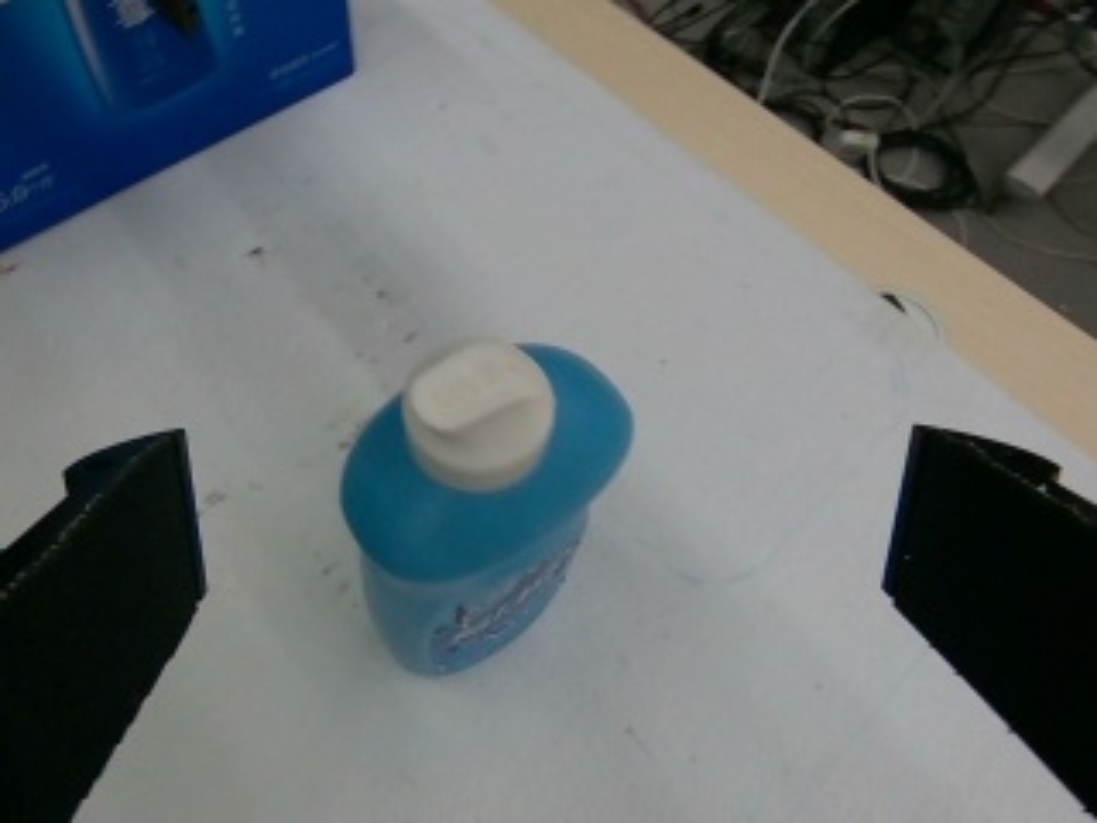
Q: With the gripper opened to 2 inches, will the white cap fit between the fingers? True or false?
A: True
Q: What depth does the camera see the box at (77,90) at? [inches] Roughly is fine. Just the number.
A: 15
